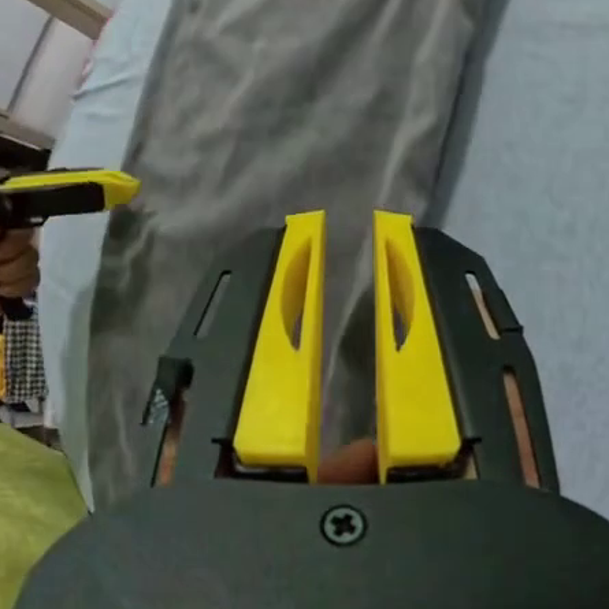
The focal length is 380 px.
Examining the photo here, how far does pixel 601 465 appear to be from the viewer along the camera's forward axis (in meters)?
0.188

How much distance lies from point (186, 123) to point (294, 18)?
0.167 meters

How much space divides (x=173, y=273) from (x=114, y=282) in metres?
0.109

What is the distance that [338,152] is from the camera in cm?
26.4

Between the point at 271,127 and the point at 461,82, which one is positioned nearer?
the point at 461,82

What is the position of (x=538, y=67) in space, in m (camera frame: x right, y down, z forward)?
(0.176, -0.174, 0.211)

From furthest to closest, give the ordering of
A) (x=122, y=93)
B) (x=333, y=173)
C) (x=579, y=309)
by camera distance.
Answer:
(x=122, y=93) > (x=333, y=173) > (x=579, y=309)

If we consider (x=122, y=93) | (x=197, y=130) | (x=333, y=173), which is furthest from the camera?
(x=122, y=93)

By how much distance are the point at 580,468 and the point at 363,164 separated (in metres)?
0.258

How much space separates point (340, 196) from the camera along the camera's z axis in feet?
0.849

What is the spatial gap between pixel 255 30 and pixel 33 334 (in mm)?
1871

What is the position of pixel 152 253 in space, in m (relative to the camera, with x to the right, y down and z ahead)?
(-0.173, -0.052, 0.412)

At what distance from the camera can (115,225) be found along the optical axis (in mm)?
446

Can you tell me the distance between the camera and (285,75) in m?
0.315

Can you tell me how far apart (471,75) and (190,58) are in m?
0.334

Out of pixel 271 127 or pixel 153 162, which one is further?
pixel 153 162

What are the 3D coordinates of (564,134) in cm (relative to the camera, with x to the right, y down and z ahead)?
(18.1, -11.3, 20.4)

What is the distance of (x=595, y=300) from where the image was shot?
0.196 m

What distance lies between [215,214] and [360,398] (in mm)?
229

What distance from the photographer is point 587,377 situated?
198 millimetres

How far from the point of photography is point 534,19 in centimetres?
20.9

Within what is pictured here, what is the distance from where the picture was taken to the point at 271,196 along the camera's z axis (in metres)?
0.318
